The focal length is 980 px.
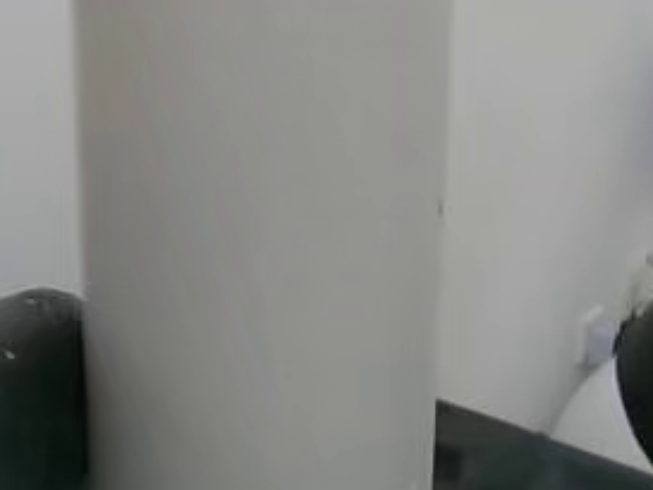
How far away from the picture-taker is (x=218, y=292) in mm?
83

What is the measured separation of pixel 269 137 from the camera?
0.080m

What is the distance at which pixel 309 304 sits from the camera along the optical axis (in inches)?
3.30

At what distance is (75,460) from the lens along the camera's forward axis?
8.6 centimetres

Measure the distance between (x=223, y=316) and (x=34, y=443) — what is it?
1.9 cm

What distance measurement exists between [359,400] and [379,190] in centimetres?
1.9

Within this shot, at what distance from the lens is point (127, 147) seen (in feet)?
0.273

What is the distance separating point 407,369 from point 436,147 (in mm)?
21

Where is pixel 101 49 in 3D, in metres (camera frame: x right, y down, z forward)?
(-0.019, -0.017, 0.083)

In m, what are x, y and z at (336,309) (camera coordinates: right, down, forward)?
(0.001, 0.006, 0.085)

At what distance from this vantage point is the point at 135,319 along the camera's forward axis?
0.085m

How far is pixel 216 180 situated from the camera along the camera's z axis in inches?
3.18

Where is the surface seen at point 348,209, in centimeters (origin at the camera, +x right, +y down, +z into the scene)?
(0.2, -0.3, 8.4)

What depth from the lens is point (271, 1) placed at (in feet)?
0.257

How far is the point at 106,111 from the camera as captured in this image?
0.084m
